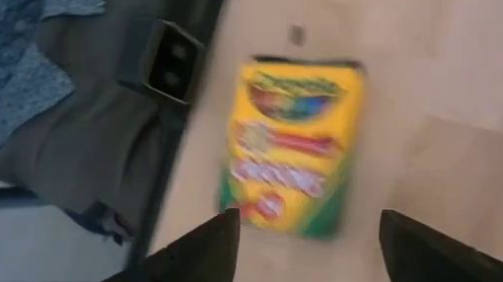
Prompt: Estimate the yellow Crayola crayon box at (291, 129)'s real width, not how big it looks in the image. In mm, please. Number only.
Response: 76

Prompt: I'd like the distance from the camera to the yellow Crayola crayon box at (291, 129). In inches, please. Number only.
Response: 7.2

